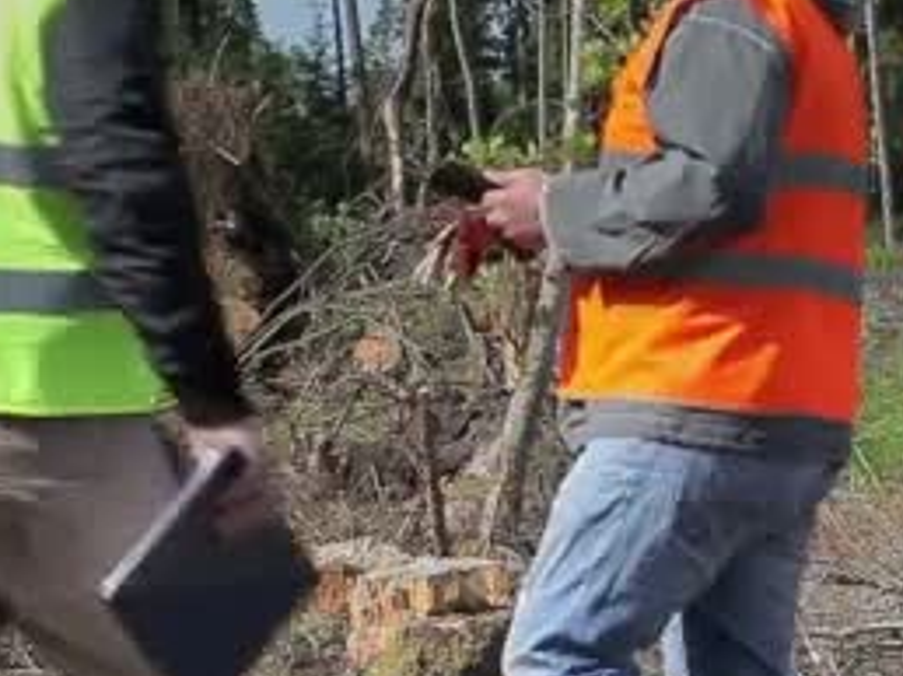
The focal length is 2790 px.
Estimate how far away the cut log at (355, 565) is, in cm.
732.4
